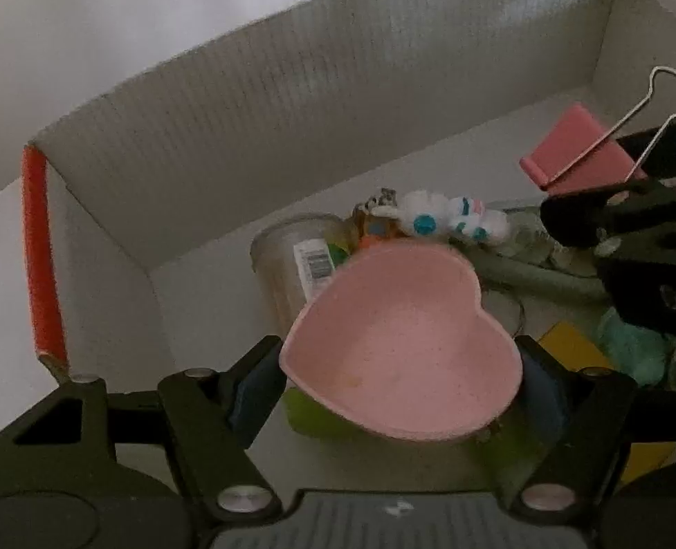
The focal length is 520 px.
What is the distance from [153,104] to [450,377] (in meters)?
0.13

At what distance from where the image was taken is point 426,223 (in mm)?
190

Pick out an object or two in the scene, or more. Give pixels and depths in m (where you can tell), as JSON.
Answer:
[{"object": "clear plastic jar", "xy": [293, 260]}, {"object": "small white plush toy", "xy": [452, 215], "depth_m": 0.192}, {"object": "clip", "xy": [583, 154], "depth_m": 0.152}, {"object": "open white cardboard box", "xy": [334, 73], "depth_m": 0.191}, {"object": "pink heart-shaped bowl", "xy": [403, 350], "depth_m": 0.146}]

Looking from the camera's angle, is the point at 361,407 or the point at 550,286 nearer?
the point at 361,407

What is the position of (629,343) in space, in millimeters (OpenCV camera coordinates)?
(107, 28, 170)

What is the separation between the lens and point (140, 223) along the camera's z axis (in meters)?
0.21

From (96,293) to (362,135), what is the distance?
133mm

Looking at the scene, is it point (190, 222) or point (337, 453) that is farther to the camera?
point (190, 222)

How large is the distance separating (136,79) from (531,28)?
17.0cm

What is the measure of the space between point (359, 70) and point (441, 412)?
13.6cm

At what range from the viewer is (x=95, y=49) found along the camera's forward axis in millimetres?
824

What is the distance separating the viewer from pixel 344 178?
0.25 metres

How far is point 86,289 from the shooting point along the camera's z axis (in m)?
0.16

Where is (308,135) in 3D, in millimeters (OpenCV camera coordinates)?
(-13, -58, 215)

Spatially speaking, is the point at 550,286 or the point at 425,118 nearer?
the point at 550,286

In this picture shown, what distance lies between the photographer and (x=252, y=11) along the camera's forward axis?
3.121ft

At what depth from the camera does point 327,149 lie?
22.7 centimetres

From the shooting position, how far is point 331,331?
0.15 m
